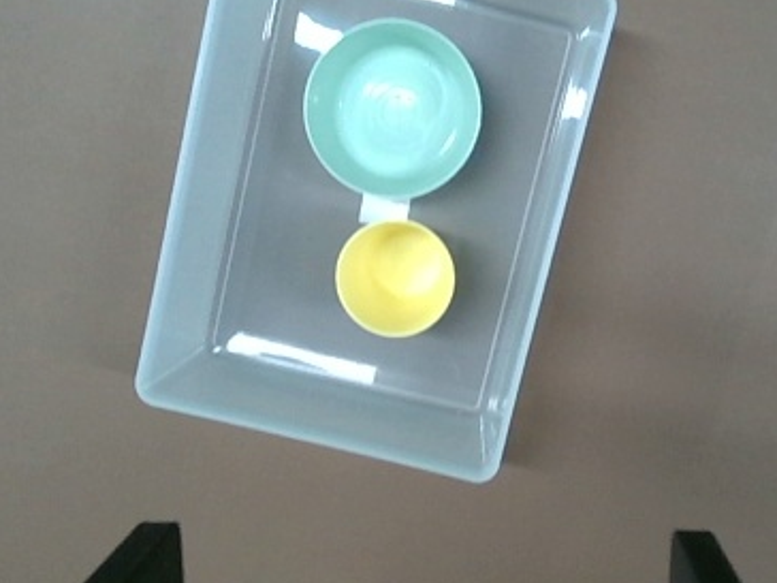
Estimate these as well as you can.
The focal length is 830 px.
> For my lab report, what is the width of the cup near 393,278 (inches)? Digits only.
3.1
> How far is the cup near 393,278 from where the picture was taken (inches)? Digits only.
22.9
> How far apart, point to point, are the cup near 393,278 and the bowl near 393,109 (inches)? Digits only.
4.9
